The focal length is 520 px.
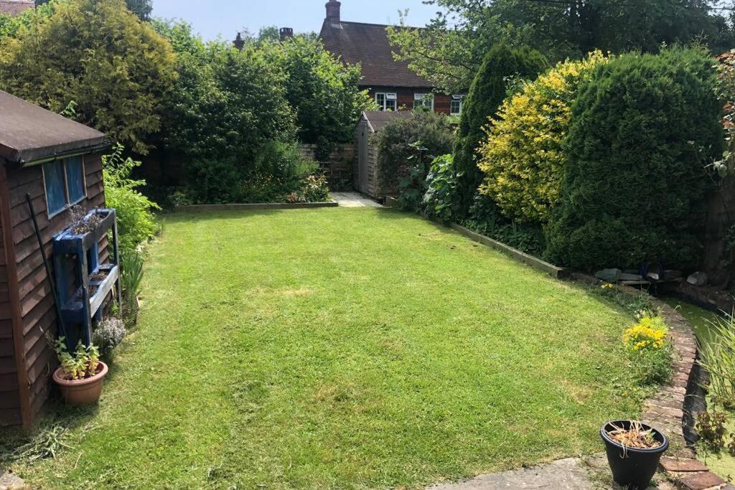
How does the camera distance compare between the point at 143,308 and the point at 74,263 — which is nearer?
the point at 74,263

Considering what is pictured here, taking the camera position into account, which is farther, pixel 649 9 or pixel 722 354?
pixel 649 9

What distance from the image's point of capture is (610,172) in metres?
6.96

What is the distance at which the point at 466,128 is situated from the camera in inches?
426

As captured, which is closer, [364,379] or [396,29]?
[364,379]

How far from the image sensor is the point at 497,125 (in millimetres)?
9375

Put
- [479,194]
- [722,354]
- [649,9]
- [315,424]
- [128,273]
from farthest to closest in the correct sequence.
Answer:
[649,9] → [479,194] → [128,273] → [722,354] → [315,424]

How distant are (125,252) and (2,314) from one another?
3.45 m

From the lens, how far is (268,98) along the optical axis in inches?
551

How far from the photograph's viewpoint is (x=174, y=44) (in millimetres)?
16078

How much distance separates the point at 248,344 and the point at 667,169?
5.62 meters

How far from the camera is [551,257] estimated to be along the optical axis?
7750 millimetres

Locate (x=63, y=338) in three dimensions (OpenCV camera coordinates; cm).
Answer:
(-227, 70, 391)

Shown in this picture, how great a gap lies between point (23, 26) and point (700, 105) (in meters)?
15.3

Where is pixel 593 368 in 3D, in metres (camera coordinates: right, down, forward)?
(1.99, 1.09, 4.60)

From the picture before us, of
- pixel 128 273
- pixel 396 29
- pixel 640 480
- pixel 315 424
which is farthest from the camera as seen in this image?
pixel 396 29

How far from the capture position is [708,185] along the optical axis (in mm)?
6785

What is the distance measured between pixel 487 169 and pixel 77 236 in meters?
7.27

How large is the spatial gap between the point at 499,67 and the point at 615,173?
425cm

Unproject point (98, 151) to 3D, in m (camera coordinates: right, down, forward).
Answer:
(-2.88, -1.01, 5.60)

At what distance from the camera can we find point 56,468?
3.21 metres

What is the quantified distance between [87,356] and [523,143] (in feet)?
23.5

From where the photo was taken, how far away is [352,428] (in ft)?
12.0
